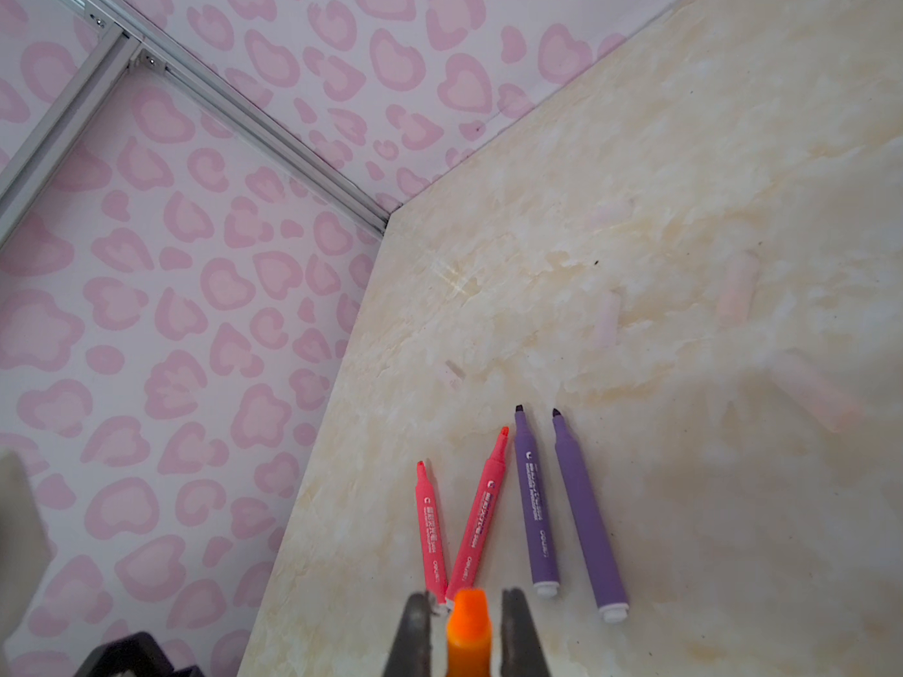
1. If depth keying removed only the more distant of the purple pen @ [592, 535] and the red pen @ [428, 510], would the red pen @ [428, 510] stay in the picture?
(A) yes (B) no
(B)
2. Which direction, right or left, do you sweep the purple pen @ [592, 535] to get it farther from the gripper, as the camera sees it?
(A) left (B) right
(B)
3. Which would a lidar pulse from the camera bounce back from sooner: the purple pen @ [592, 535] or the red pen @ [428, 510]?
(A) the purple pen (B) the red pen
(A)
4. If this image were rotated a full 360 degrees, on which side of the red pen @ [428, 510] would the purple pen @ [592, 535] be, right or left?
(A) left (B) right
(B)
